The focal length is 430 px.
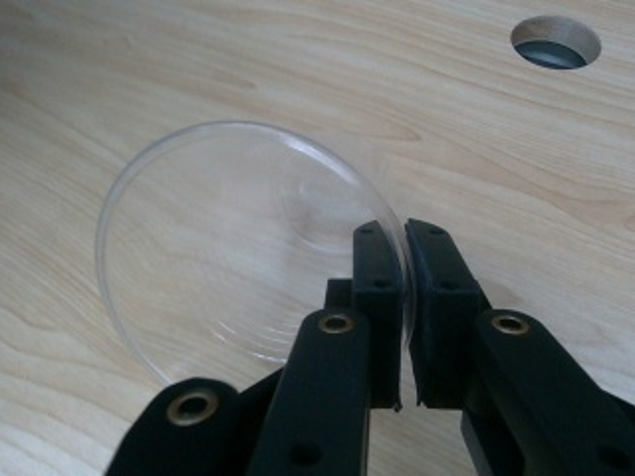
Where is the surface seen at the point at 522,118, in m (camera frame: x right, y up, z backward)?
(0.105, 0.062, -0.212)

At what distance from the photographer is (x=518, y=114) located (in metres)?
0.214

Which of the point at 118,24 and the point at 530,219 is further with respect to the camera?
the point at 118,24

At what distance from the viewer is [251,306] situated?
169mm

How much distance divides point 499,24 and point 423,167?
4.83 inches

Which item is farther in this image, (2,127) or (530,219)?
(2,127)

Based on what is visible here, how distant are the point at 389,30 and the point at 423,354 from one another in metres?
0.234

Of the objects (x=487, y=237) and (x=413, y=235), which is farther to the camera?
(x=487, y=237)

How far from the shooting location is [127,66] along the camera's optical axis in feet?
0.879

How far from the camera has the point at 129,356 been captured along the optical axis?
0.567 feet

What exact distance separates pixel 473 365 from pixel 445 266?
2.0cm

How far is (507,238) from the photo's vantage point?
0.179 m

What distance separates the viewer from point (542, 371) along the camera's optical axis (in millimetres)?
58

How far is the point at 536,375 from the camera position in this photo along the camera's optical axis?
0.189ft

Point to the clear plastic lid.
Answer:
[241, 254]

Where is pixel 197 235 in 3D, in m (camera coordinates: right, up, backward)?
(-0.045, 0.001, -0.169)

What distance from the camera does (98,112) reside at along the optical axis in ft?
0.816

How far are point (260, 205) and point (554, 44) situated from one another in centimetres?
22.5
